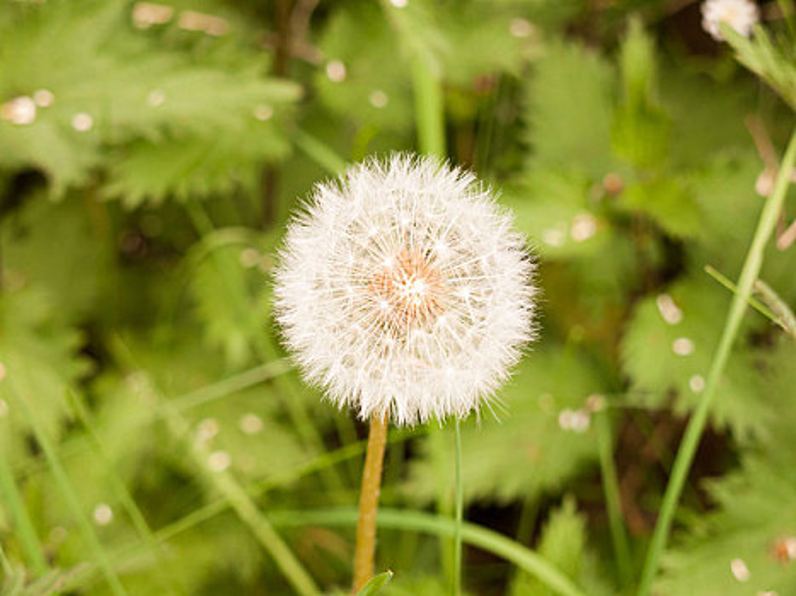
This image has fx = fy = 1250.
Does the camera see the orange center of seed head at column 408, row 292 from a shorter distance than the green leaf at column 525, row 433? Yes
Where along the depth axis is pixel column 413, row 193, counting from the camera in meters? 0.199
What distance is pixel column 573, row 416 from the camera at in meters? 0.285
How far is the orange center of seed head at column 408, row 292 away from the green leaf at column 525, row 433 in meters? 0.100
